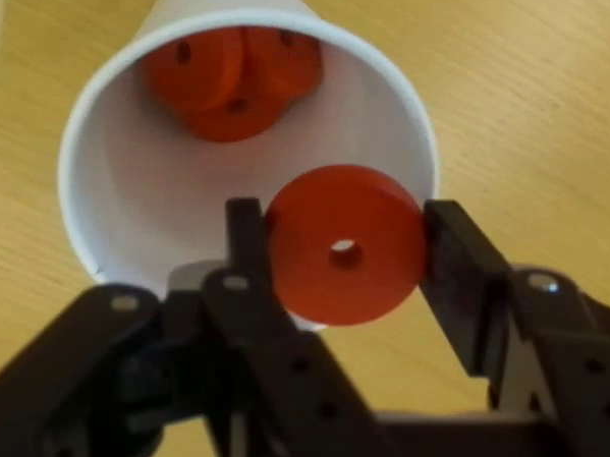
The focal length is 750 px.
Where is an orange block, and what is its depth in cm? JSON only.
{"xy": [345, 208], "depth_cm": 15.9}
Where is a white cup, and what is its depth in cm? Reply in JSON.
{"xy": [130, 203], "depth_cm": 21.3}
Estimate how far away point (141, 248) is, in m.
0.201
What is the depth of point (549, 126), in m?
0.293
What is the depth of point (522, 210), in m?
0.310
